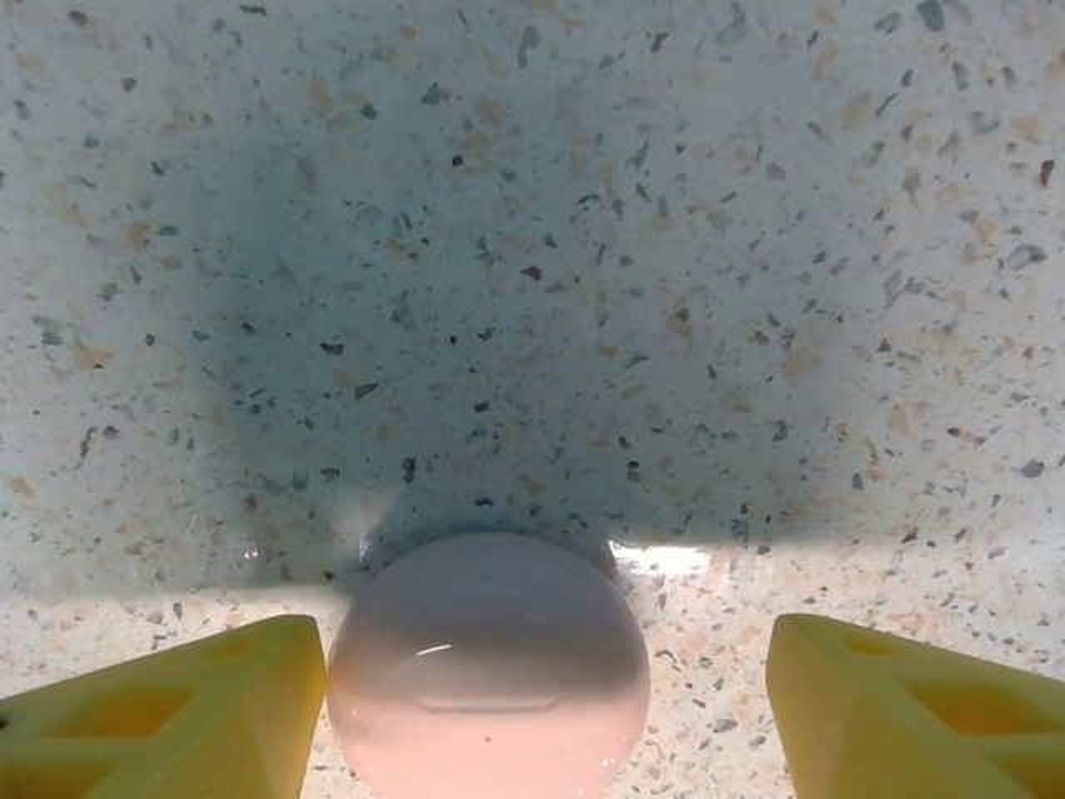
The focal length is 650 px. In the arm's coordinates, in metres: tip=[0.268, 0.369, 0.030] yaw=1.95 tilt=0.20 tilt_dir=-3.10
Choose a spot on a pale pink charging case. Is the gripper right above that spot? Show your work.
Pale pink charging case: at (490, 678)
Going straight down, the gripper lands at: (544, 648)
Offset right in the image ≈ -0.008 m
Offset up in the image ≈ -0.002 m
Image right, in the arm's axes = (cos(yaw), sin(yaw)) = (cos(1.95), sin(1.95)) = (-0.370, 0.929)
Image up, in the arm's axes = (-sin(yaw), cos(yaw)) = (-0.929, -0.370)
Move = offset right · image right + offset up · image up = -0.008 · (-0.370, 0.929) + (-0.002) · (-0.929, -0.370) = (0.005, -0.007) m
Target = tip + move = (0.268, 0.369) + (0.005, -0.007) = (0.273, 0.362) m
Distance to move = √(0.005² + (-0.007)²) = 0.009 m
Lined up (within 0.02 m)? 0.009 < 0.02, so yes
